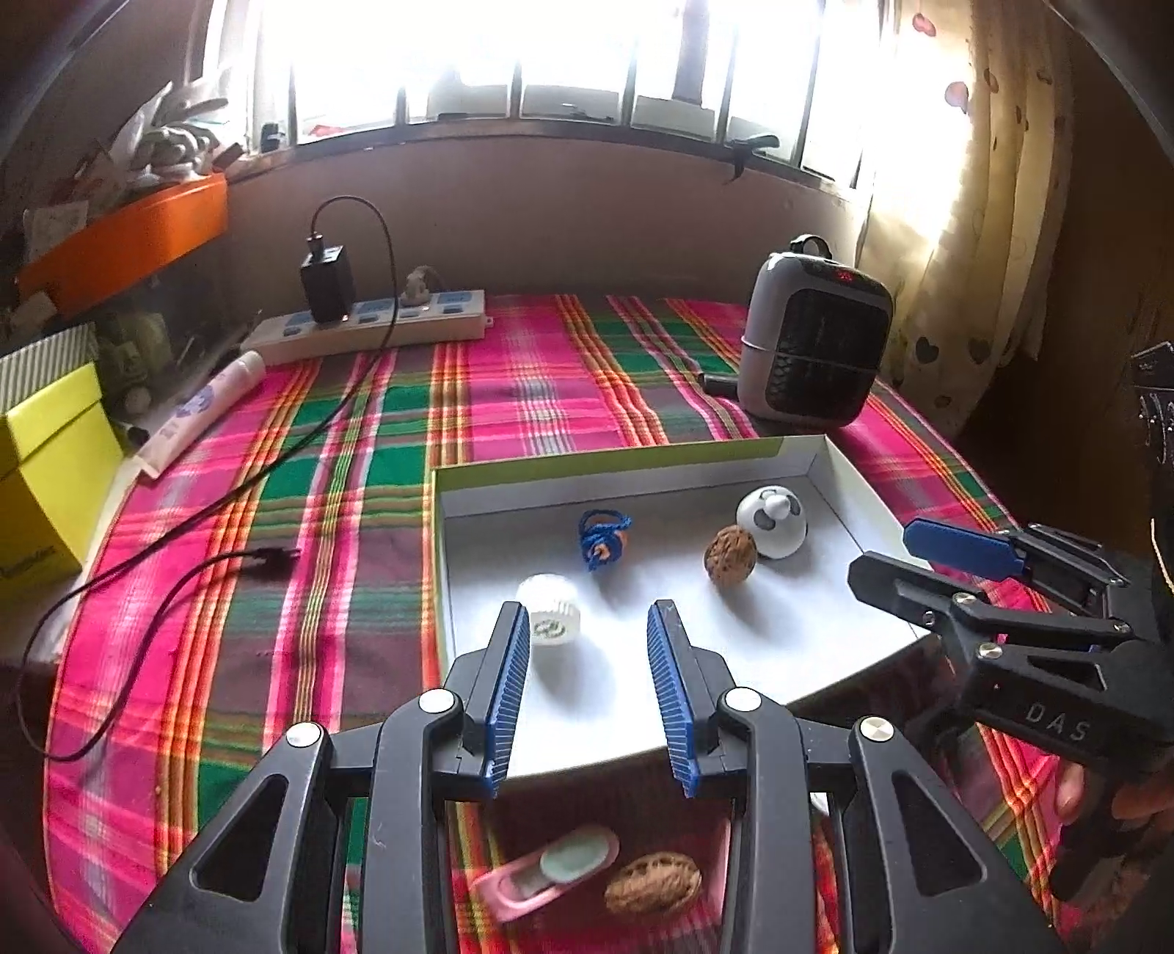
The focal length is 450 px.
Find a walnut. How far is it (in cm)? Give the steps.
Position in the image: (731, 555)
Opposite edges: (712, 582), (748, 533)
Apparent span = √((748 − 712)² + (582 − 533)²) = 61 px
Real span ≈ 2.9 cm
Depth = focal length × real span ÷ apparent span = 450 × 2.9 ÷ 61 = 21.4 cm
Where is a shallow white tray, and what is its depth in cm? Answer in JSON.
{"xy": [624, 470], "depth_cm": 24.1}
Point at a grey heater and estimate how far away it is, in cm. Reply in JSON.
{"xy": [815, 346], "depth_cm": 28.0}
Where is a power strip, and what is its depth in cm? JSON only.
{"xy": [367, 327], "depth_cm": 35.9}
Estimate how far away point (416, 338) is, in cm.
37.6
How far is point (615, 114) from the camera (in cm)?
42.0
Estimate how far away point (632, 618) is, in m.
0.200
